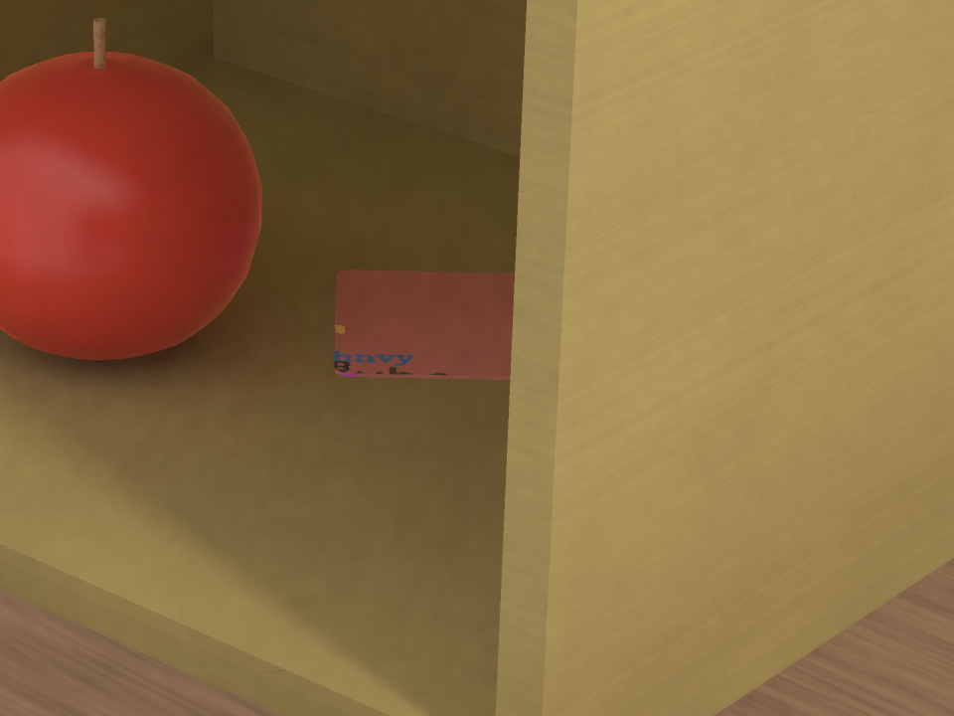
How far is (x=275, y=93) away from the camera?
92.7 cm

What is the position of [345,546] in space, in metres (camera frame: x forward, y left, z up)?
(0.711, 0.025, -0.036)

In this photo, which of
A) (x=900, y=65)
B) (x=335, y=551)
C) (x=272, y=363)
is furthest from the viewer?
(x=272, y=363)

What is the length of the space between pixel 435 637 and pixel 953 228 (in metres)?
0.12

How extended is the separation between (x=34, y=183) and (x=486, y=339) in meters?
0.11

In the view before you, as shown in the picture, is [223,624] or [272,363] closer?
[223,624]

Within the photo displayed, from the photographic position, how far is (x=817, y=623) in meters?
0.70

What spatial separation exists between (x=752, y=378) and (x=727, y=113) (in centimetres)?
5.5

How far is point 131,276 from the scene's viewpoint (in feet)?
2.46

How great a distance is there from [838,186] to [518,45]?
237 mm

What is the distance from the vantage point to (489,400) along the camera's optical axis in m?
0.77

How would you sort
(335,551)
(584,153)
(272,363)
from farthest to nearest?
1. (272,363)
2. (335,551)
3. (584,153)

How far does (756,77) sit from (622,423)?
62mm

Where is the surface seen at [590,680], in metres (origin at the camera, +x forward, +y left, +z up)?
(0.639, -0.019, -0.055)

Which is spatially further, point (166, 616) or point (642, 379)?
point (166, 616)

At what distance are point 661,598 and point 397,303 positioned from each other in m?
0.18

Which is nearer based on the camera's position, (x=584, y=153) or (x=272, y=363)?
(x=584, y=153)

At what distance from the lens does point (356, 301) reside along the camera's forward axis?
0.81m

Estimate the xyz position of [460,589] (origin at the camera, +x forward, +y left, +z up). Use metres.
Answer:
(0.697, 0.003, -0.043)

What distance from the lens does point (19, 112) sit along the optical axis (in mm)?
755

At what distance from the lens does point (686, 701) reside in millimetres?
668

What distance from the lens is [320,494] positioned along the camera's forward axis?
0.73m

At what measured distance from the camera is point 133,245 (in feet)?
2.45
